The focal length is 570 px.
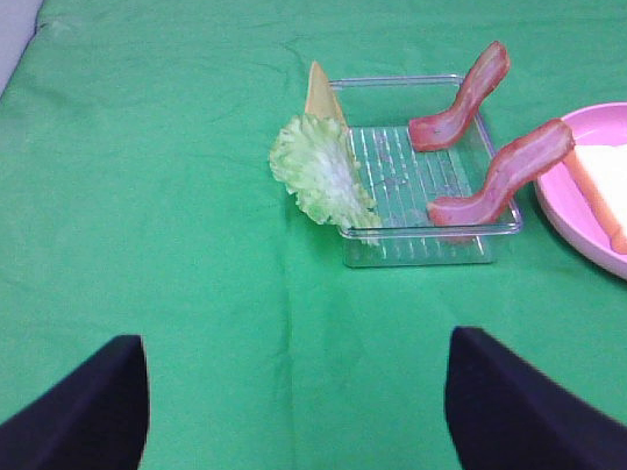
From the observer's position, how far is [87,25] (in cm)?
69.0

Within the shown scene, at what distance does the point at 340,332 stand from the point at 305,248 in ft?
0.27

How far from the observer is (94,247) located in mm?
464

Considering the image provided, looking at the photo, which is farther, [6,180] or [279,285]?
[6,180]

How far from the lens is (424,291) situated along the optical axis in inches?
17.34

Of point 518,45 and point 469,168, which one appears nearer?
point 469,168

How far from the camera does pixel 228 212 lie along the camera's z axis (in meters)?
0.49

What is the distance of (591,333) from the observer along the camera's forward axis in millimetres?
420

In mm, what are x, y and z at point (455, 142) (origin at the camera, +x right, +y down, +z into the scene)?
(132, -86, 537)

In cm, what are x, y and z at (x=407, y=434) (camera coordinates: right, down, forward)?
(5.9, 12.6, 37.0)

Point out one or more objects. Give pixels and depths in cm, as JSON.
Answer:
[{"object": "lettuce", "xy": [322, 172], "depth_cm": 43.5}, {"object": "plate", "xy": [576, 218], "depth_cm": 48.3}]

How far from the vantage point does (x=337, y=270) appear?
0.45 m

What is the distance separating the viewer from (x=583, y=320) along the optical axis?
427mm

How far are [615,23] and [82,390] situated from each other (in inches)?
30.65

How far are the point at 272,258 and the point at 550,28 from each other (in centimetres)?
47.3

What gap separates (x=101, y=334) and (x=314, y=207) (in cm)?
17.8

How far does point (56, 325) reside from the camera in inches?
16.38
